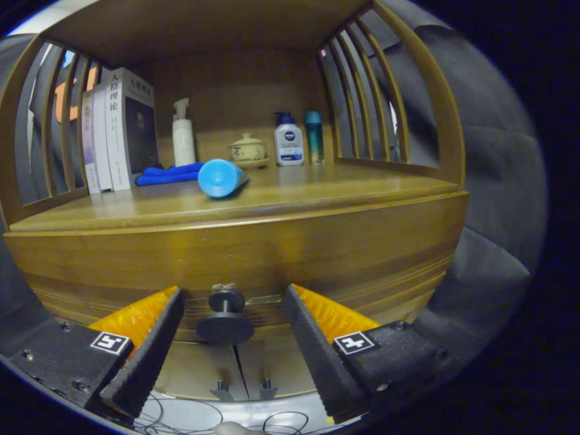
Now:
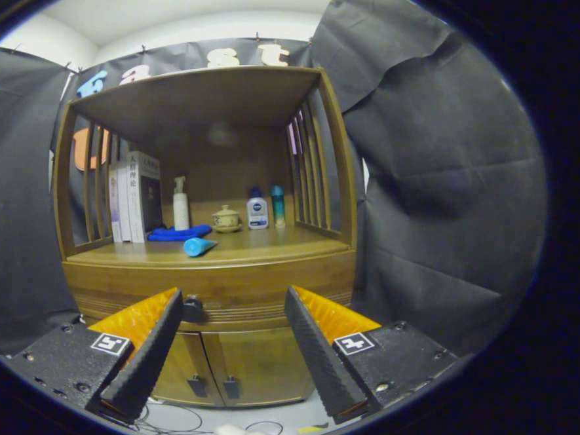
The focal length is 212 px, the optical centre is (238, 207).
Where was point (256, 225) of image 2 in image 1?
[289, 160]
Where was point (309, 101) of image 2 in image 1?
[359, 20]
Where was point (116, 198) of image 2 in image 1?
[90, 131]
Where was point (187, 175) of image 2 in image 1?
[191, 98]
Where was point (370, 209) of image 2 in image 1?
hidden
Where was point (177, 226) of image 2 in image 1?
[178, 163]
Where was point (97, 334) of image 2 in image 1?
on the gripper
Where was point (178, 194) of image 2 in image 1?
[179, 121]
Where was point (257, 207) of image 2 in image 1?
[289, 136]
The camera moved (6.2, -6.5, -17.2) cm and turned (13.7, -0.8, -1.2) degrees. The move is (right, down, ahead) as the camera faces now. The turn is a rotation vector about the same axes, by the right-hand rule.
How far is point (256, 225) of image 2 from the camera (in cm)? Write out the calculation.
Same point in image 1: (289, 160)
Lens distortion: too large to triangulate
Depth ≈ 62.3 cm
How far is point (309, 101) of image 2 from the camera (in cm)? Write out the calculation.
Same point in image 1: (359, 20)
Lens distortion: too large to triangulate
Depth ≈ 41.7 cm
